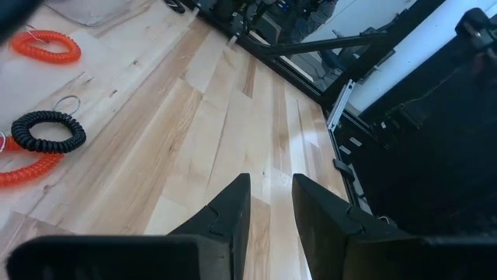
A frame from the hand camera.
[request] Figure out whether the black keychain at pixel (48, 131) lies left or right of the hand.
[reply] left
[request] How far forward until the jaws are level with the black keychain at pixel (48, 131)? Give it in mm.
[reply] 106
